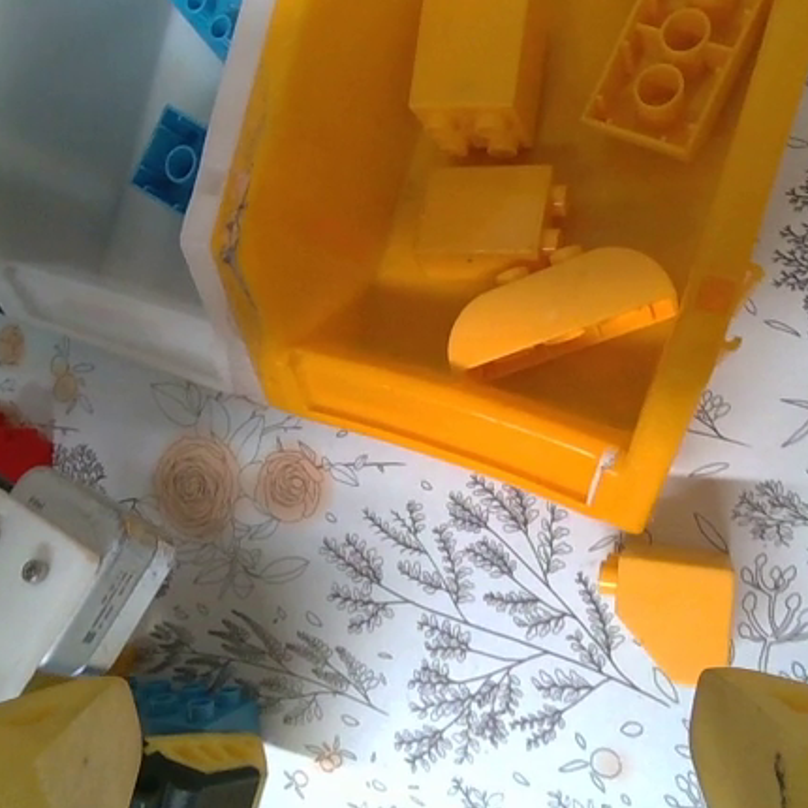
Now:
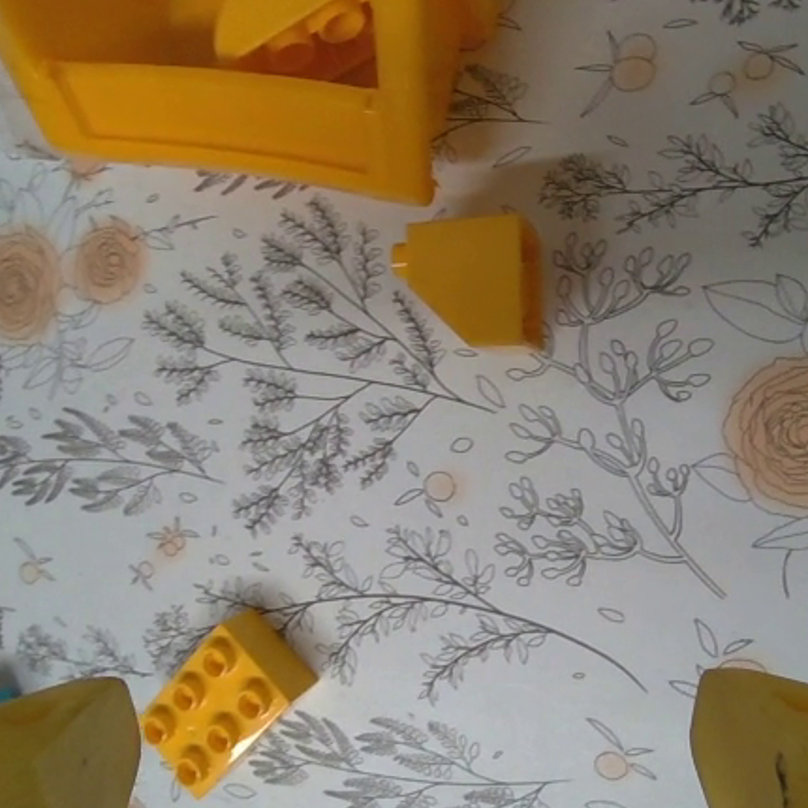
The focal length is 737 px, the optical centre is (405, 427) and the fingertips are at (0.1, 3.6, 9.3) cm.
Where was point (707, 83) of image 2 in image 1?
out of view
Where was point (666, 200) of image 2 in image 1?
out of view
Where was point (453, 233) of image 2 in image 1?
[667, 575]
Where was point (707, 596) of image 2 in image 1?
out of view
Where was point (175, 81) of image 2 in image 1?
[407, 388]
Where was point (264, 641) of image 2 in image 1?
out of view
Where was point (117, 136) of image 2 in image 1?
[336, 411]
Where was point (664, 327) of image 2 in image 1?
out of view
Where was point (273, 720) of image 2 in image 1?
out of view
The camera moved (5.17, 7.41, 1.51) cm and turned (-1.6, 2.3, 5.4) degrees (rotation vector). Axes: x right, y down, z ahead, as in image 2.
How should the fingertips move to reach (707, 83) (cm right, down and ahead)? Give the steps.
Same point in image 1: out of view, so can't triangulate
Depth by eye ≈ 18.7 cm
Right of the camera ≈ 7.8 cm
Down from the camera ≈ -8.9 cm
From the fingertips = (right, down, depth) - fingertips = (7.8, -8.9, 18.7) - (0.1, 3.6, 9.3) = (7.7, -12.5, 9.4) cm
If I closed now, would that point be between the fingertips? no
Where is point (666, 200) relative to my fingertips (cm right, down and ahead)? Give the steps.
Same point in image 1: out of view, so can't triangulate
Depth by eye ≈ 19.1 cm
Right of the camera = (x - centre x) * depth / focal length = (666 - 405) * 19.1 / 737 = 6.8 cm
Down from the camera = (y - centre y) * depth / focal length = (200 - 427) * 19.1 / 737 = -5.9 cm
From the fingertips = (right, down, depth) - fingertips = (6.8, -5.9, 19.1) - (0.1, 3.6, 9.3) = (6.7, -9.5, 9.8) cm
If I closed now, would that point be between the fingertips? no
